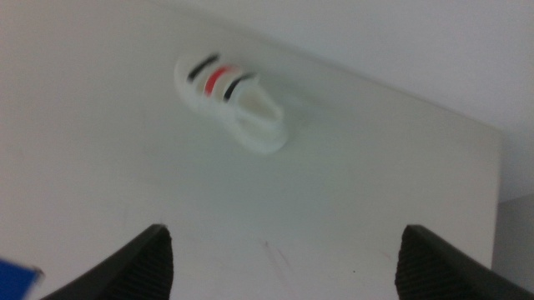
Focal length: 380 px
Left or right of the gripper: the shoe near (234, 99)?
left

How far is the shoe near (234, 99) beyond where the jaws currently end, along the gripper axis? (Unit: centimeters) Leave out the unit.
22.9

